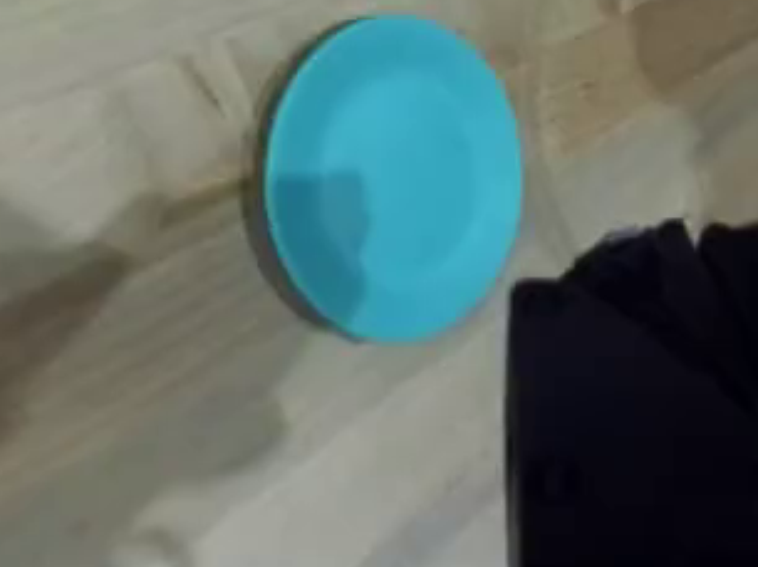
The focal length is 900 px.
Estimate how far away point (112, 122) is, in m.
0.256
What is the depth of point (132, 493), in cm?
26.1
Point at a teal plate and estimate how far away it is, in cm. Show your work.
Location: (392, 152)
Edge pixels: (392, 16), (392, 340)
Size in pixels = 340 − 16 = 324 px
Actual size ≈ 11.4 cm
Depth = focal length × actual size ÷ size in pixels = 900 × 11.4 ÷ 324 = 31.7 cm
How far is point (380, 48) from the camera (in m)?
0.314
